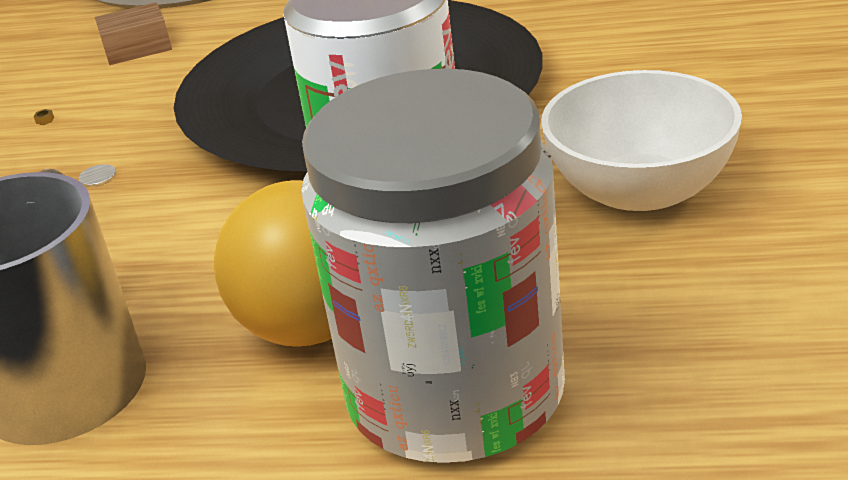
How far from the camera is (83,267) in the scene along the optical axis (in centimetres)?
40.9

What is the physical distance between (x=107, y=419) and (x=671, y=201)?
25.5cm

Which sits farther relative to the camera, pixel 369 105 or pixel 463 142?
pixel 369 105

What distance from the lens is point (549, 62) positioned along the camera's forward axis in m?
0.647

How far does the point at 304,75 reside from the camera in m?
0.447

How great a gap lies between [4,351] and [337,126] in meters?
0.151

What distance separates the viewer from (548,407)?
40.1 centimetres

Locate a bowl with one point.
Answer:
(641, 135)

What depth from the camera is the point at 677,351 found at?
1.424 feet

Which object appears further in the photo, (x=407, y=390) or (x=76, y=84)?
(x=76, y=84)

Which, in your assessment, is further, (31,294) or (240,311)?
(240,311)

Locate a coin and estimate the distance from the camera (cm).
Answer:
(97, 175), 59.5 cm

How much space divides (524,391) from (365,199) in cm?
9.5

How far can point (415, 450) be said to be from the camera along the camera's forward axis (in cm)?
39.2

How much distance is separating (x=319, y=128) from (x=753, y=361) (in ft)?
0.619

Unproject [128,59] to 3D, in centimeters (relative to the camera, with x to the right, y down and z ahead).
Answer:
(-18.8, -11.5, 71.5)

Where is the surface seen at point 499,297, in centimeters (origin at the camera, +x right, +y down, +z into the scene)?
(2.4, 1.8, 35.7)

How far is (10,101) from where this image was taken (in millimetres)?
686

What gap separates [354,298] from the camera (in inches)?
14.25
